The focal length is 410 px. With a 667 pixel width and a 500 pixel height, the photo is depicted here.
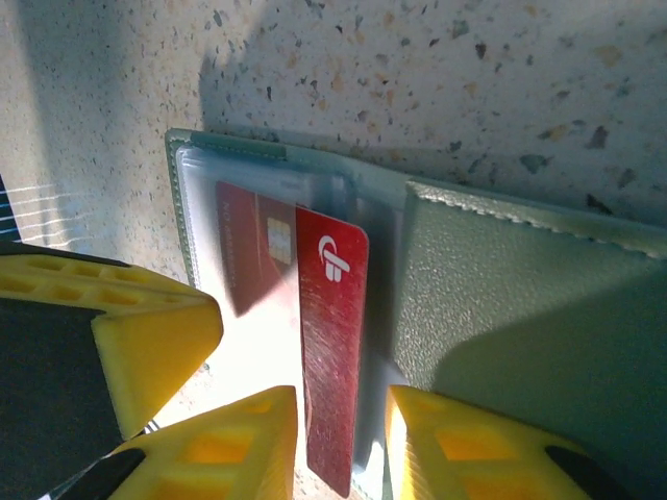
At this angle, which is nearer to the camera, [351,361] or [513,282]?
[513,282]

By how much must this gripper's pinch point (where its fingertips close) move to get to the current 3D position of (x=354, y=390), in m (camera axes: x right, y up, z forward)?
(0.003, 0.002, 0.006)

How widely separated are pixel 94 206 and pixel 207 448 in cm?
23.5

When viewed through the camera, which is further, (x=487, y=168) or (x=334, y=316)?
(x=334, y=316)

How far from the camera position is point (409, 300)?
87 mm

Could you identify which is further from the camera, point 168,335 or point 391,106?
point 168,335

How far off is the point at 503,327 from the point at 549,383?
12mm

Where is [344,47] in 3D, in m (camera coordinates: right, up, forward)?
(0.002, 0.045, 0.088)

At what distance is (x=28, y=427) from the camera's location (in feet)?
0.308

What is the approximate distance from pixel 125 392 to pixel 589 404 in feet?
0.328

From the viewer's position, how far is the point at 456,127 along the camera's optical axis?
76mm

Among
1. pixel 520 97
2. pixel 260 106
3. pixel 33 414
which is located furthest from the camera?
pixel 260 106

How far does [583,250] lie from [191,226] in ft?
0.410

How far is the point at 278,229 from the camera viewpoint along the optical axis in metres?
0.104

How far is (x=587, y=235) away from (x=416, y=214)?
2.9 cm

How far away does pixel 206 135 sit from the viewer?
0.131 meters

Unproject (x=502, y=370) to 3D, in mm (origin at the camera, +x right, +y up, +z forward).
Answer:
(31, -22, 76)

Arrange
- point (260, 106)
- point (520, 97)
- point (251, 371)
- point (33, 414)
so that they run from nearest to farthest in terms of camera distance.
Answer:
1. point (520, 97)
2. point (33, 414)
3. point (260, 106)
4. point (251, 371)

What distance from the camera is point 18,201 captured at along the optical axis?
0.471m

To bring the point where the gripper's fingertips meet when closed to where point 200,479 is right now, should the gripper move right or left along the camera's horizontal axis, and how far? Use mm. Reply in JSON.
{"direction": "left", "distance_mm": 20}

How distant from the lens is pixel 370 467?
0.116 m

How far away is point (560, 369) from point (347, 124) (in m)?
0.066

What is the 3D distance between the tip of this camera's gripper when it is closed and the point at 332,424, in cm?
2.1

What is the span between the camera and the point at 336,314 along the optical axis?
0.315 ft

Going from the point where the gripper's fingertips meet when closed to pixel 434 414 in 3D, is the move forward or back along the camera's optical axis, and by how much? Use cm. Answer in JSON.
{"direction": "back", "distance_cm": 1.8}

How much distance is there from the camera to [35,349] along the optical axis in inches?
3.58

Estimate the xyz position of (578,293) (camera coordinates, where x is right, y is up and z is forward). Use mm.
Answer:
(38, -6, 63)
